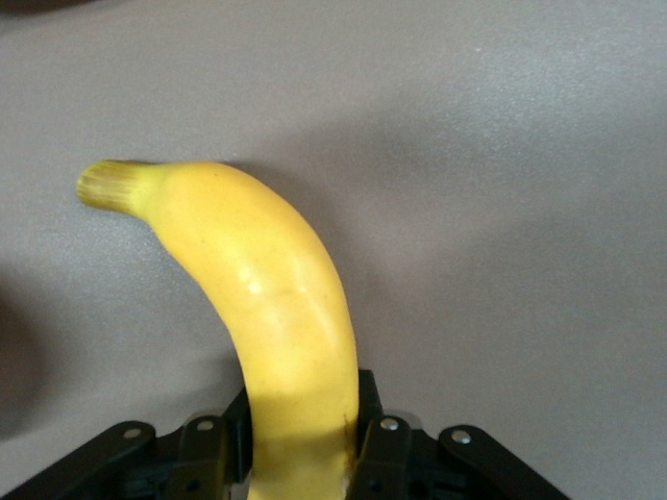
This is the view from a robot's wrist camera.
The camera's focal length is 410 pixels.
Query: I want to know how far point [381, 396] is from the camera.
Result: Approx. 16.4 cm
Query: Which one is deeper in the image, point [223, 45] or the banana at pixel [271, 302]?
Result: Point [223, 45]
